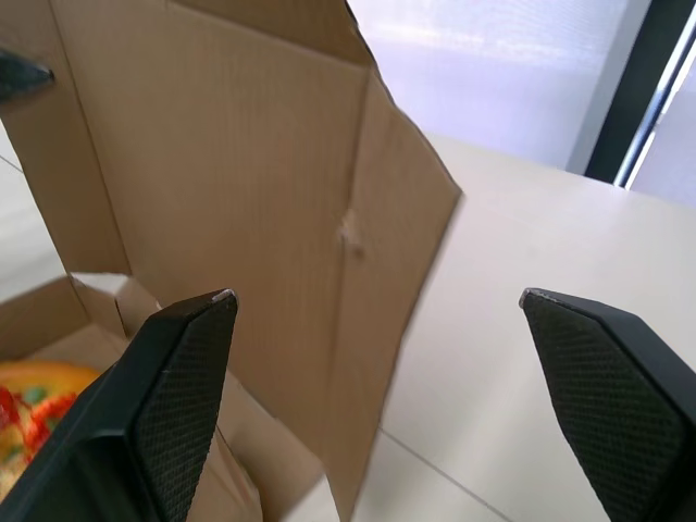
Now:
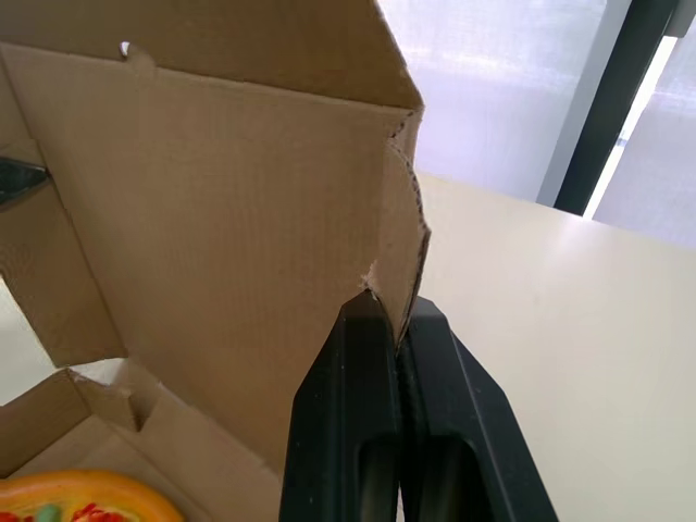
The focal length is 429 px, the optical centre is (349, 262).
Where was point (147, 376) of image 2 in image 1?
[142, 295]
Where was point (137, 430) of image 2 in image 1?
[127, 339]
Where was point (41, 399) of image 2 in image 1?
[45, 303]
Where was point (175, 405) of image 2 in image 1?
hidden
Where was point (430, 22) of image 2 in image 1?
out of view
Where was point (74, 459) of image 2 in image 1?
[70, 359]
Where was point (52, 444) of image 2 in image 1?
[55, 346]
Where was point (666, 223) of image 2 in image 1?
out of view
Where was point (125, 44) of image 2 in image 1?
out of view
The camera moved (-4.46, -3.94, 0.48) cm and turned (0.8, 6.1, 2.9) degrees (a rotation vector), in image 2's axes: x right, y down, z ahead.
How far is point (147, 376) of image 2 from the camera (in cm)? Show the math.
Same point in image 1: (142, 295)
Lens distortion: small
With the camera's turn undone = (142, 295) rotated by (-0.8, -6.1, -2.9) degrees = (84, 315)
Shift in x = 84 − 147 = -63 px
Pixels from centre = 84 − 349 = -265 px
Depth = (focal length × move right − pixels from centre × move ahead) / shift = (429 × (-4.46) − (-265) × 0.48) / (-63) = (-1913.34 − (-127.2)) / (-63) = -1786.14 / (-63) = 28.4 cm
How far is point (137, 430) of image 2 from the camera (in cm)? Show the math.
Same point in image 1: (127, 339)
Lens distortion: small
With the camera's turn undone = (127, 339) rotated by (-0.8, -6.1, -2.9) degrees = (69, 363)
Shift in x = 69 − 137 = -68 px
Pixels from centre = 69 − 349 = -280 px
Depth = (focal length × move right − pixels from centre × move ahead) / shift = (429 × (-4.46) − (-280) × 0.48) / (-68) = (-1913.34 − (-134.4)) / (-68) = -1778.94 / (-68) = 26.2 cm
